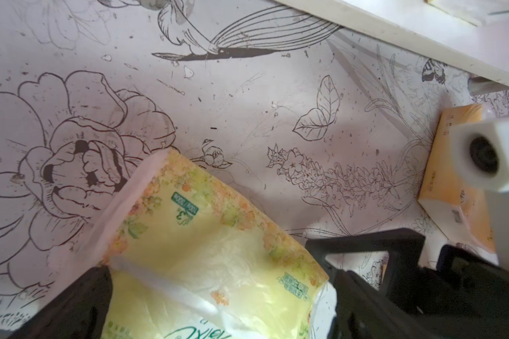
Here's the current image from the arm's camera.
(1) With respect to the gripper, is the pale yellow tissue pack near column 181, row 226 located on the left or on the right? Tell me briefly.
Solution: Left, I think.
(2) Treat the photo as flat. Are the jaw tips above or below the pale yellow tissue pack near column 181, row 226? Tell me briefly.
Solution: In the photo, the jaw tips are below the pale yellow tissue pack near column 181, row 226.
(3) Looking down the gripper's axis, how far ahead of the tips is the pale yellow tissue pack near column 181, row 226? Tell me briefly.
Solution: Close to 1.7 centimetres.
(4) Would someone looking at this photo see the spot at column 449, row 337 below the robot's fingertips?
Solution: Yes.
